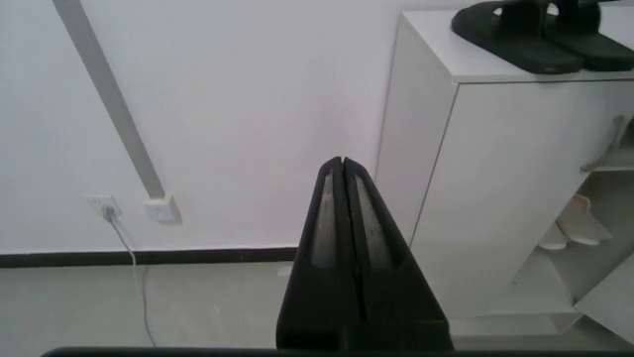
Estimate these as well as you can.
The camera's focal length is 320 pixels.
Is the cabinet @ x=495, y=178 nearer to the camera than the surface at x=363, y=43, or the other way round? cabinet @ x=495, y=178
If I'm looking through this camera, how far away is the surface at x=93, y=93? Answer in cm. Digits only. 75.4
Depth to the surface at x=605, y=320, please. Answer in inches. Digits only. 34.6
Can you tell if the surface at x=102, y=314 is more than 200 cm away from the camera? no
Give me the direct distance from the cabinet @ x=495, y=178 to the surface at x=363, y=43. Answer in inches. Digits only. 15.4
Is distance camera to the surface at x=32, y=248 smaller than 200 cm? yes
